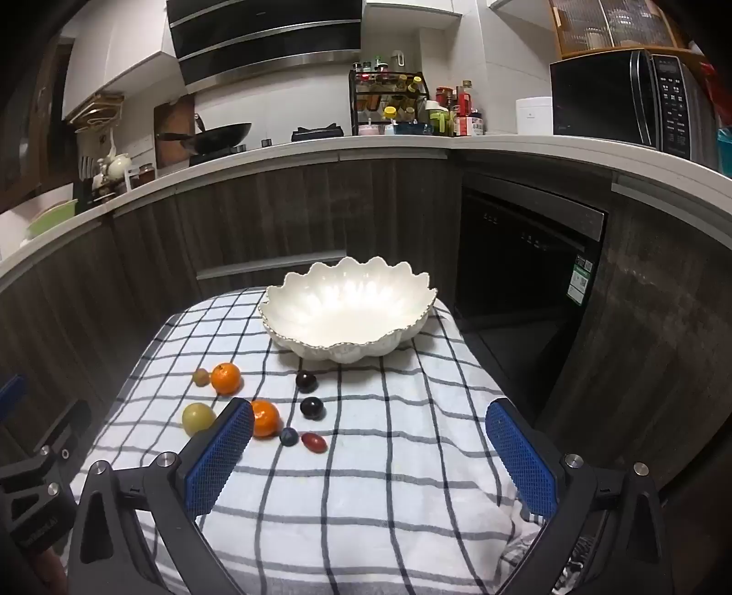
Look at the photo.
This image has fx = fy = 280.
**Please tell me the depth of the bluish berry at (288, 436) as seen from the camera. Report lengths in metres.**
0.285

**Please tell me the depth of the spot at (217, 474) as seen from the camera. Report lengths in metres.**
0.068

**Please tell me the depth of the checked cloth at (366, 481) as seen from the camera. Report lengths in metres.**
0.245

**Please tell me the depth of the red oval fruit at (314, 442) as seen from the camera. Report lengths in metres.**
0.278

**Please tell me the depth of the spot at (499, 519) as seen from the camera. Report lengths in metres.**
0.176

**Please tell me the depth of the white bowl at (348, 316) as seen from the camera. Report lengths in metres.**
0.505

